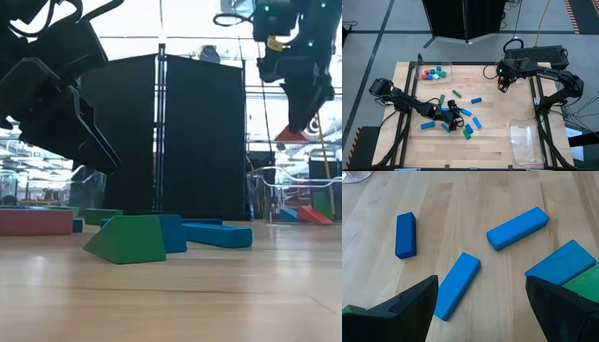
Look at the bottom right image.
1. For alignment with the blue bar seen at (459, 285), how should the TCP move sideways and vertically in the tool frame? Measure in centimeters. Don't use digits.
Left two centimetres, down three centimetres
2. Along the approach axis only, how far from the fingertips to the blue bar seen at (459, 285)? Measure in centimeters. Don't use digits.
Five centimetres
